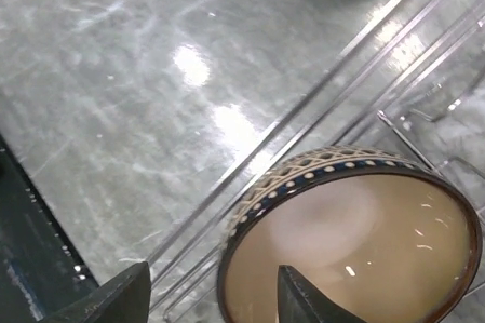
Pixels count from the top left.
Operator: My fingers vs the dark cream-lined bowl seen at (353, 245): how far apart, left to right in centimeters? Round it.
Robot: right: 7
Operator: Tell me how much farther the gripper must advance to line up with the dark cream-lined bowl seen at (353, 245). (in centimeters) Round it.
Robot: 4
